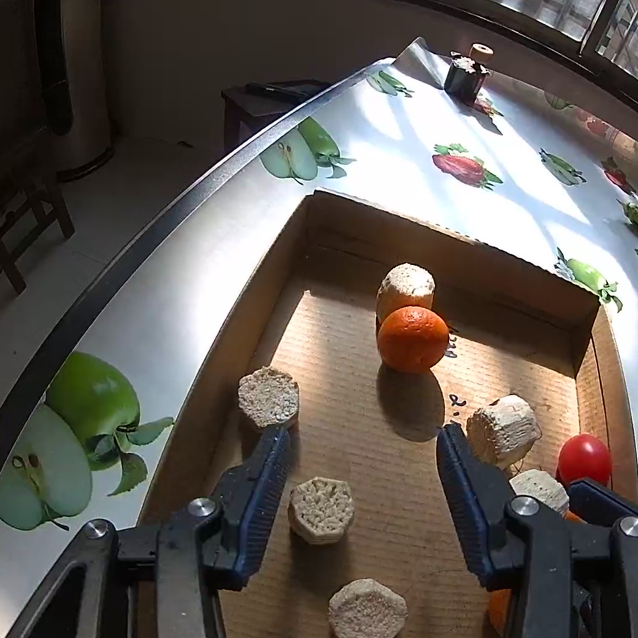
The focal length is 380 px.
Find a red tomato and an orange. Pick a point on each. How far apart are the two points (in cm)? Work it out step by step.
Red tomato: pixel (585, 457), depth ≈ 15.9 cm
Orange: pixel (411, 340), depth ≈ 16.7 cm
Gap across the image ≈ 10.7 cm
Depth gap = 16.7 - 15.9 = 0.8 cm
Distance = √(gap across the image² + depth gap²) = √(10.7² + 0.8²) = 10.7 cm
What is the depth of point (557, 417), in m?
0.20
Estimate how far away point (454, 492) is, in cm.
9.1
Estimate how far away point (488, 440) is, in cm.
15.3
